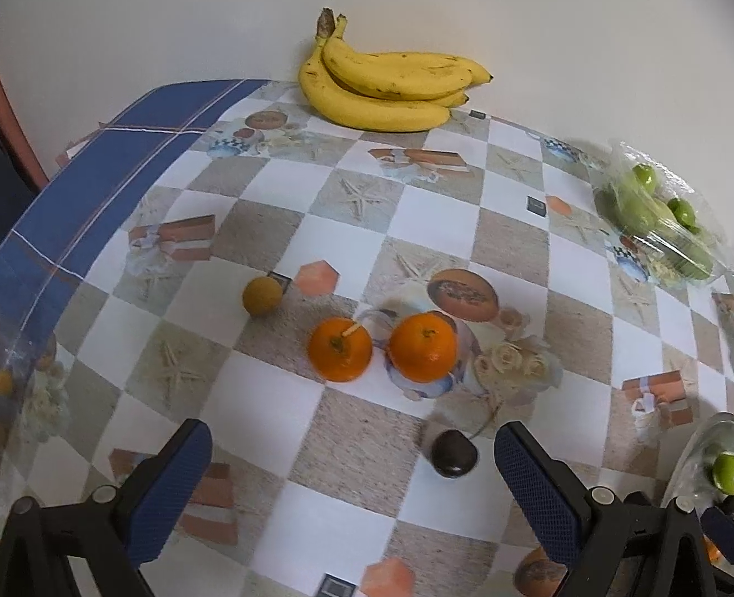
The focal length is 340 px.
Input: Hey, which is nearer the camera, the small yellow-brown fruit @ column 262, row 296 or the dark plum @ column 451, row 453?
Output: Of the two, the small yellow-brown fruit @ column 262, row 296 and the dark plum @ column 451, row 453, the one nearest the camera is the dark plum.
Input: Which is farther from the spot the photo was taken from, point column 214, row 99 or point column 451, row 356?
Output: Of point column 214, row 99 and point column 451, row 356, the one farther from the camera is point column 214, row 99.
Input: Depth of point column 319, row 207 minus depth of point column 350, row 344 (centimetres)?
Output: Taking point column 350, row 344 as the reference, point column 319, row 207 is farther away by 9.0 centimetres.
